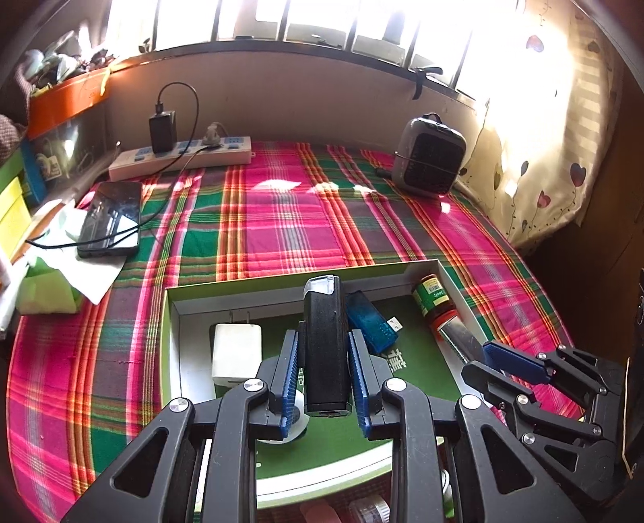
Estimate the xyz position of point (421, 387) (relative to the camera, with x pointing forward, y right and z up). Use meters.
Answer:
(0.173, 0.081, -0.092)

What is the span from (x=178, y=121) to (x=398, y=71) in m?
0.488

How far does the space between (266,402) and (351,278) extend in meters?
0.141

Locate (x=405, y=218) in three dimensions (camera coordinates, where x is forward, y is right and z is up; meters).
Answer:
(0.338, 0.121, 0.079)

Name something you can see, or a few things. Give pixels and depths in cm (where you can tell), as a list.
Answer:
- white charger block (236, 352): 14.8 cm
- shallow box (302, 278)
- black textured bar (325, 342): 10.6 cm
- blue translucent USB stick (368, 318): 19.1 cm

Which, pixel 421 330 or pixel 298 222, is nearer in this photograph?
pixel 421 330

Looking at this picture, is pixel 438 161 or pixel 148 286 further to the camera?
pixel 438 161

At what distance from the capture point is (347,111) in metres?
0.455

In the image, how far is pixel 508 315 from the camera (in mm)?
249

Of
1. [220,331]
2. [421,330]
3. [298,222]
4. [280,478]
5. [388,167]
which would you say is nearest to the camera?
[280,478]

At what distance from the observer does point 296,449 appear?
0.426 ft

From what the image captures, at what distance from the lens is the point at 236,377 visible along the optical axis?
137mm

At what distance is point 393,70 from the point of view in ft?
1.274

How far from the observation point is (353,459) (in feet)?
0.425

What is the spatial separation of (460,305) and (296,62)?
0.510 metres

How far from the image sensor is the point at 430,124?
0.313 m

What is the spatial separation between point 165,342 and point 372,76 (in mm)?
577

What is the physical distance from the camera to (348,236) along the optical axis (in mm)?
282
